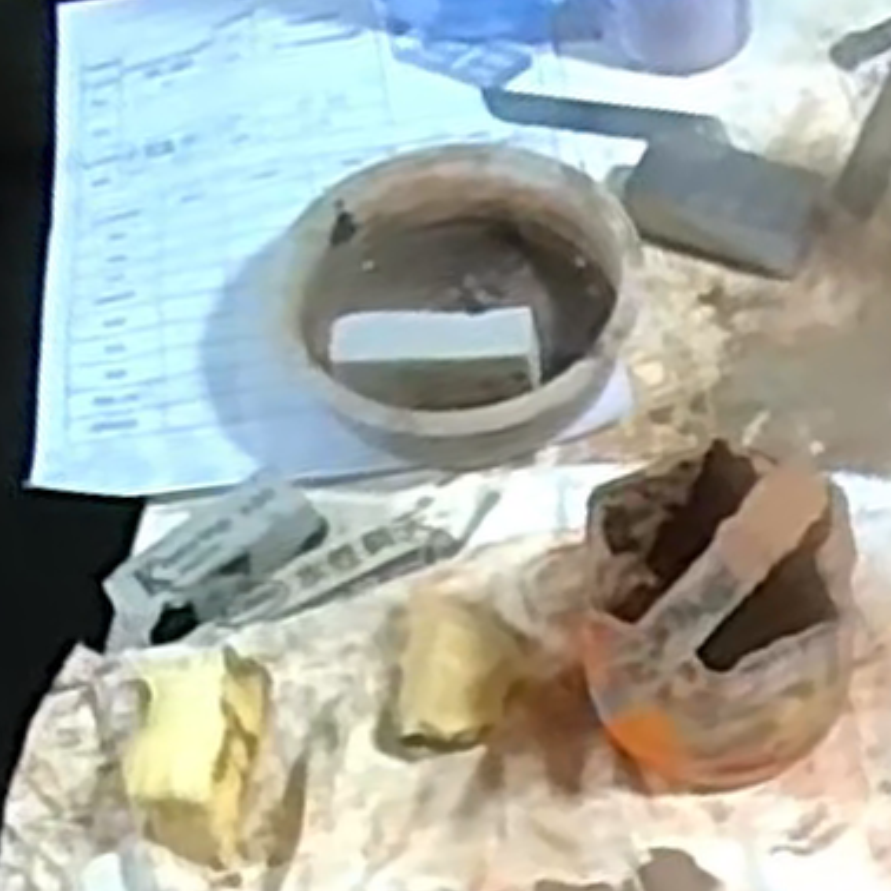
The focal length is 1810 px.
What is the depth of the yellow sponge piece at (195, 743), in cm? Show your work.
Endpoints: (223, 647), (186, 859)
True span ≈ 6.5 cm
Apparent span = √((223 - 186)² + (859 - 647)²) = 215 px
Distance from the camera = focal length · true span / apparent span = 1810 · 6.5 / 215 = 54.7 cm
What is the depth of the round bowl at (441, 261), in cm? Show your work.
Endpoints: (263, 299), (638, 299)
True span ≈ 13.3 cm
Apparent span = 638 - 263 = 375 px
Distance from the camera = focal length · true span / apparent span = 1810 · 13.3 / 375 = 64.2 cm
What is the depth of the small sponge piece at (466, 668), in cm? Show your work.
Endpoints: (443, 590), (443, 747)
True span ≈ 4.8 cm
Apparent span = 747 - 590 = 157 px
Distance from the camera = focal length · true span / apparent span = 1810 · 4.8 / 157 = 55.3 cm
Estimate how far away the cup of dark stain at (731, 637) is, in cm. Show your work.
Endpoints: (717, 440), (717, 791)
True span ≈ 10.5 cm
Apparent span = 791 - 440 = 351 px
Distance from the camera = focal length · true span / apparent span = 1810 · 10.5 / 351 = 54.1 cm
